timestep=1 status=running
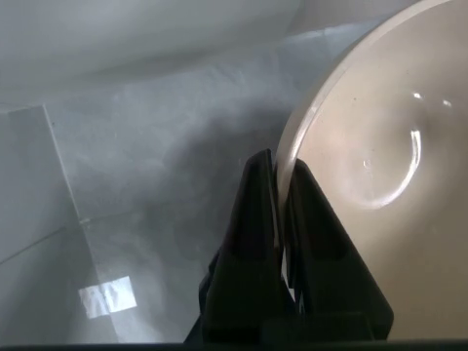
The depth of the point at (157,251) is 0.66 metres.
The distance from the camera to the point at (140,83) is 0.61 metres.
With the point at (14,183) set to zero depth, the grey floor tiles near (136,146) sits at 0.12 metres.
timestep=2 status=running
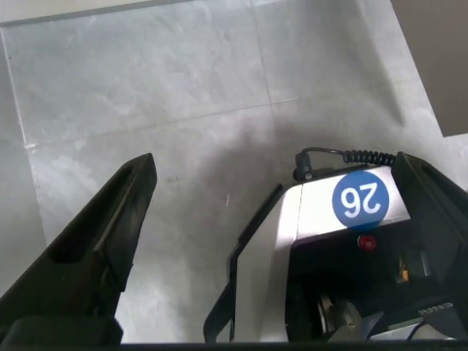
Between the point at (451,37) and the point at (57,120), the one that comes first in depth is the point at (451,37).
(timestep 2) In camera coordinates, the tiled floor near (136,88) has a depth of 0.74 metres.
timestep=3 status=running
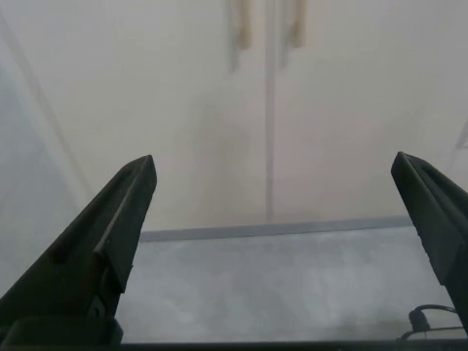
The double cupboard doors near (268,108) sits 0.58 metres from the camera.
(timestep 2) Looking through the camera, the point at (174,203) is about 0.74 metres away.
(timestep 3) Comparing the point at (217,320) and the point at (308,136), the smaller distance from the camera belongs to the point at (308,136).
